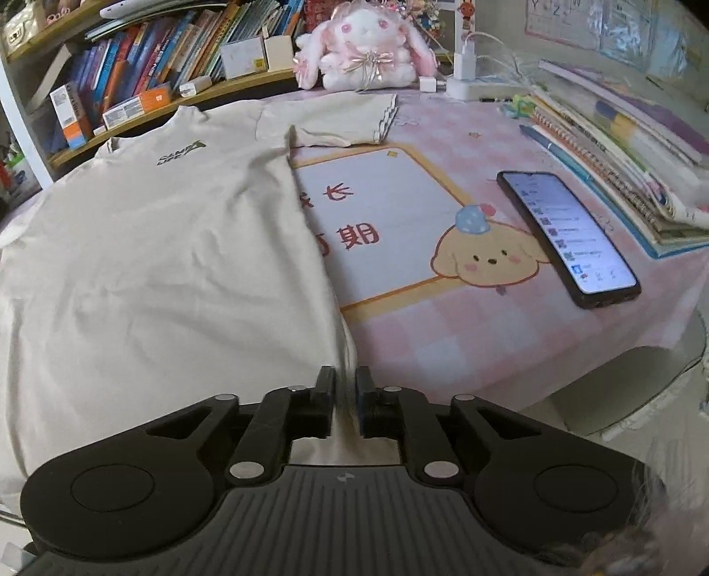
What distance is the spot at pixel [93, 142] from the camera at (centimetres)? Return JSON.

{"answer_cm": 48.1}

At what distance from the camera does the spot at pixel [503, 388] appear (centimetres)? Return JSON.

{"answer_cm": 16.6}

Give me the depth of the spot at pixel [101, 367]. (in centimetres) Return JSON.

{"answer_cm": 18.7}

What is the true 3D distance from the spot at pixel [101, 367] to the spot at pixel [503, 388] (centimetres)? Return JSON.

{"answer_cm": 26.5}

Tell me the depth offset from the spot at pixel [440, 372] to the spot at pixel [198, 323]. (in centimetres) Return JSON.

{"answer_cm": 2.9}

